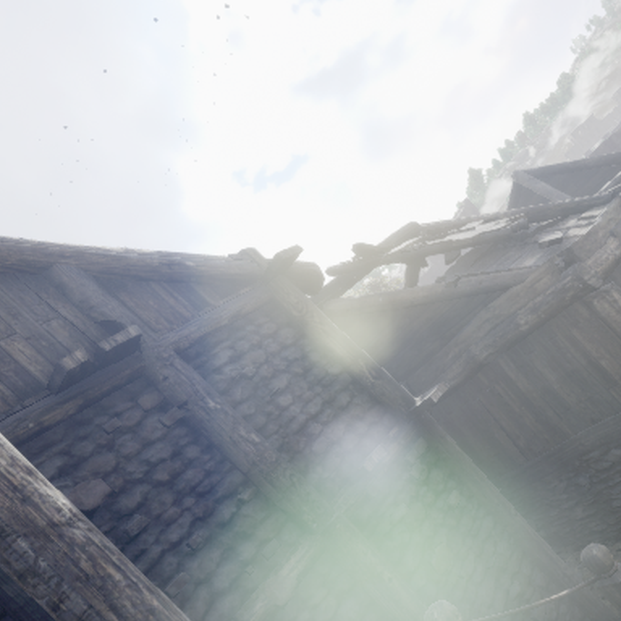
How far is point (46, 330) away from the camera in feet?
19.3

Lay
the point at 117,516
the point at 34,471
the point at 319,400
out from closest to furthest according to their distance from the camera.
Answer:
1. the point at 34,471
2. the point at 117,516
3. the point at 319,400

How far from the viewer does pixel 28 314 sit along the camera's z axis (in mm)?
5906

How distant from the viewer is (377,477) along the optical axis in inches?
254

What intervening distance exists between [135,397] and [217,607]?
241cm

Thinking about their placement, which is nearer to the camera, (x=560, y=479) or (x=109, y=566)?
(x=109, y=566)

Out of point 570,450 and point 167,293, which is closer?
point 167,293

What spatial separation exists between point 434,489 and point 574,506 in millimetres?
4564

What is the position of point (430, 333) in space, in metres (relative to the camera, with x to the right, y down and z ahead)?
(2.54, 0.54, 10.64)

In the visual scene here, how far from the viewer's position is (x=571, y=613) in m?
6.74

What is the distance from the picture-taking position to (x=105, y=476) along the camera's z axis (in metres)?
5.15

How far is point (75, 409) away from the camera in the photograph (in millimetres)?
5358

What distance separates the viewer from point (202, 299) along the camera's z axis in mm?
7208

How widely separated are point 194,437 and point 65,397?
4.45ft

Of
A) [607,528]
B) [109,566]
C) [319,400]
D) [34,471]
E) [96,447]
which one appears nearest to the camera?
[109,566]

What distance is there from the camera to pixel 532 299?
896 cm

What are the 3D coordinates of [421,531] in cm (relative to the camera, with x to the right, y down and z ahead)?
(145, 289, 628)

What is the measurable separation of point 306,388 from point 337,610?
283 centimetres

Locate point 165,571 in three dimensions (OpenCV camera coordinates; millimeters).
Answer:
(-1382, 2520, 4770)

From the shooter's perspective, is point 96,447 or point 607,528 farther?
point 607,528

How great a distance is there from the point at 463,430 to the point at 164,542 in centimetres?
750

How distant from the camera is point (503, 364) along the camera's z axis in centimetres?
956

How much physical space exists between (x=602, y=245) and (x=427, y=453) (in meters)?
5.54
